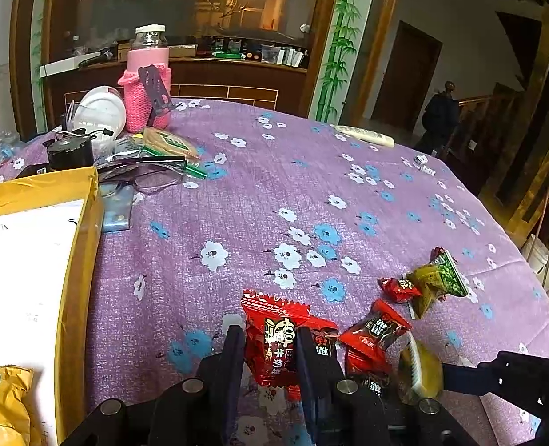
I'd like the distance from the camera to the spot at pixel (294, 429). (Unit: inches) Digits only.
4.6
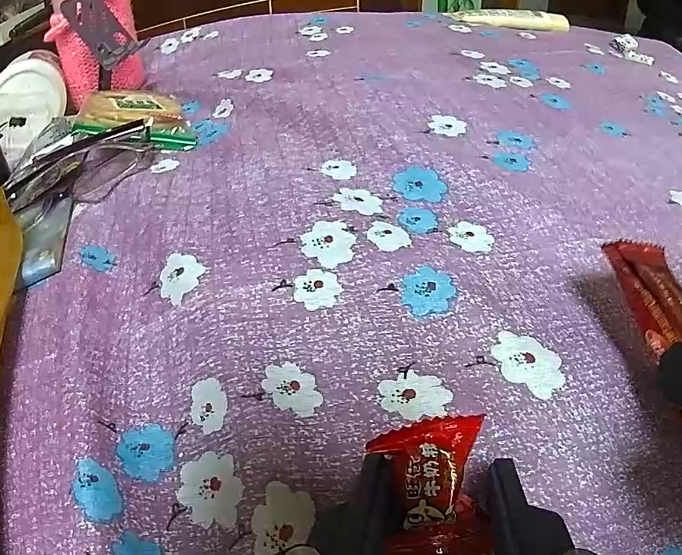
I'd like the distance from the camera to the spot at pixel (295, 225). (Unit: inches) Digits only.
8.0
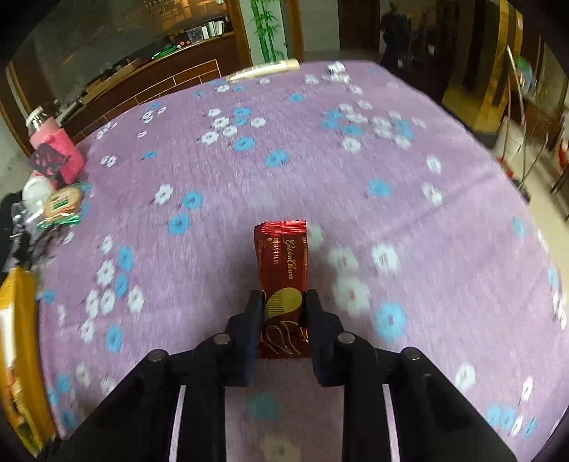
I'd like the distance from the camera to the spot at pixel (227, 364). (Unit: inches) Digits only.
2.7
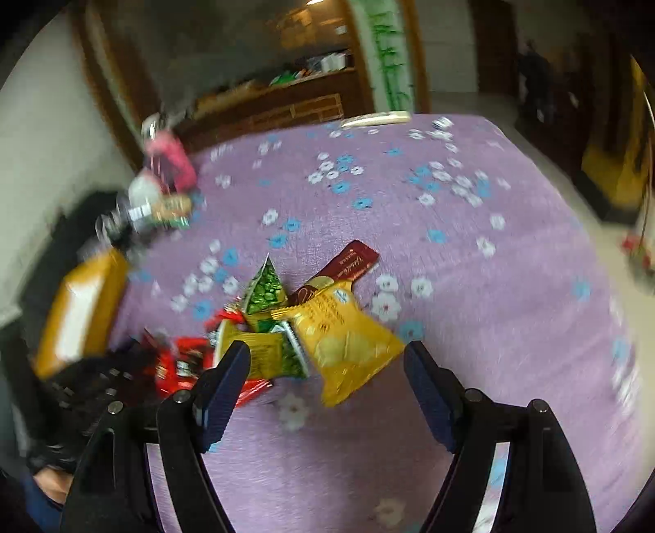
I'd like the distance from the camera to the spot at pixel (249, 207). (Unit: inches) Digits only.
13.1
